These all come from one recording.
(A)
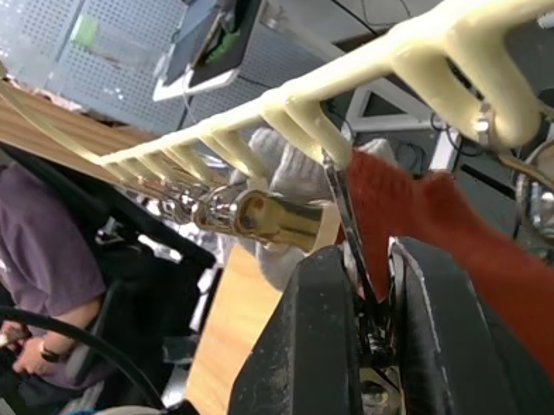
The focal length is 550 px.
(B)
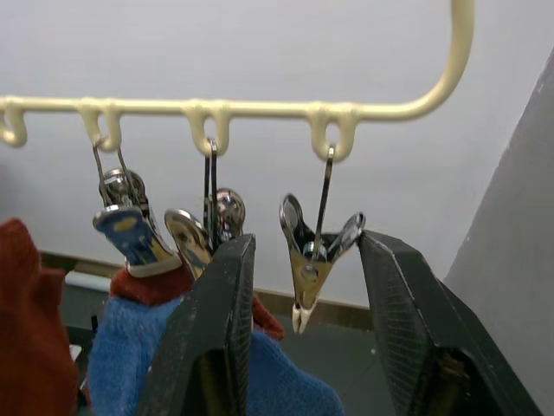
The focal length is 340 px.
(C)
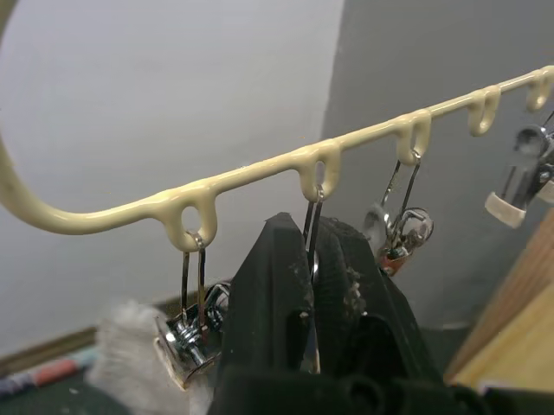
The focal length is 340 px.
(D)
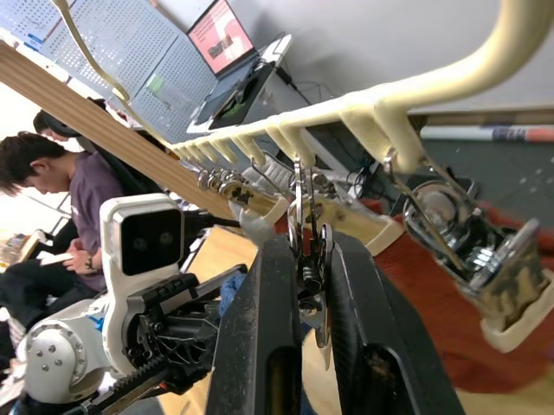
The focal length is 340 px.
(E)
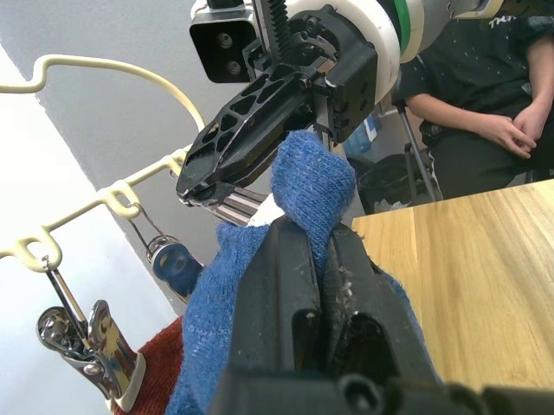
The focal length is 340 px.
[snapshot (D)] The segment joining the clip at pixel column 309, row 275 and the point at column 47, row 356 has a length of 254 mm.
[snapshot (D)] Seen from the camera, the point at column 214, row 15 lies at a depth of 1242 mm.
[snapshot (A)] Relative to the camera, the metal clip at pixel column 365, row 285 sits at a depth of 95 mm.
